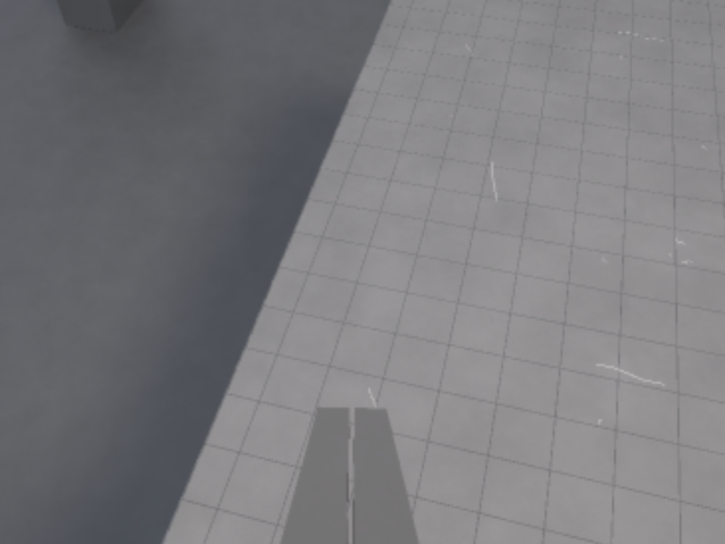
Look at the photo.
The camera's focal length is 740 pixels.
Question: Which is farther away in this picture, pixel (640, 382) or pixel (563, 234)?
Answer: Pixel (563, 234)

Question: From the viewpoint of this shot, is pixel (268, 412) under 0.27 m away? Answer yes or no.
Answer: No

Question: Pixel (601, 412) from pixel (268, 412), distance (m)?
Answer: ~0.21 m

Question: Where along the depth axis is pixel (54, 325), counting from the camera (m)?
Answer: ~1.46 m

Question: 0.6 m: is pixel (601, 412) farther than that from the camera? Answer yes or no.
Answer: No

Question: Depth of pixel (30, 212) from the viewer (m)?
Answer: ~1.66 m

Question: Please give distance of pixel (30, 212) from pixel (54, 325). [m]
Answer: ~0.34 m

